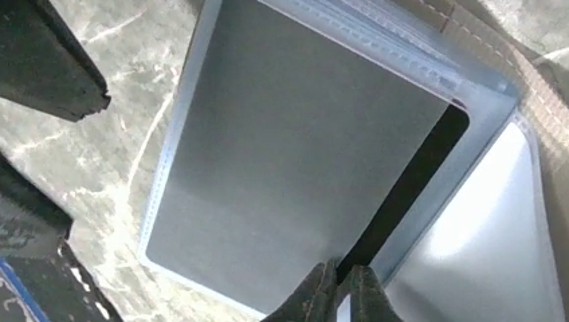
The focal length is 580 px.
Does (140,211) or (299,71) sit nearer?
(299,71)

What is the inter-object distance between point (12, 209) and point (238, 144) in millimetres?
46

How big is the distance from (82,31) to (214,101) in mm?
106

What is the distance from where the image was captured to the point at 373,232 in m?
0.135

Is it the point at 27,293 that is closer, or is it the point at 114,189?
the point at 114,189

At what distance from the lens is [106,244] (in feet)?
0.848

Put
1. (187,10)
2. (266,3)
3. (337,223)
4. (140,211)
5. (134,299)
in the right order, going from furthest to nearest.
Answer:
(134,299), (140,211), (187,10), (337,223), (266,3)

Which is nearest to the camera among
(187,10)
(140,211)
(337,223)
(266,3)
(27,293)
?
(266,3)

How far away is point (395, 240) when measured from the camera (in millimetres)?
135

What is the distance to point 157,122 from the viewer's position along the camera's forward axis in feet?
0.679

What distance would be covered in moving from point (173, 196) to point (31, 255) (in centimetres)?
3.5

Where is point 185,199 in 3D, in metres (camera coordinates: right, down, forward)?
(-0.024, 0.010, 0.148)

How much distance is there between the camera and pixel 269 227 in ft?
0.476

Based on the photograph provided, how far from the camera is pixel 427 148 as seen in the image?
0.119 metres

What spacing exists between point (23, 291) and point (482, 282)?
10.95 inches

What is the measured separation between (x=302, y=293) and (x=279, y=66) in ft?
0.152

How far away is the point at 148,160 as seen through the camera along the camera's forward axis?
0.714 ft

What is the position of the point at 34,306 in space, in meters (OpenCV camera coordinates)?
(-0.133, 0.079, 0.327)

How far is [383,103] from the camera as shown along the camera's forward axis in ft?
0.384

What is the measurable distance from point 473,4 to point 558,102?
2.8 cm

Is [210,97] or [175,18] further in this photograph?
[175,18]

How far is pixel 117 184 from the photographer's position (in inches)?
9.28

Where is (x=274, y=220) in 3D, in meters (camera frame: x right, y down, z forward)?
(-0.002, 0.015, 0.144)
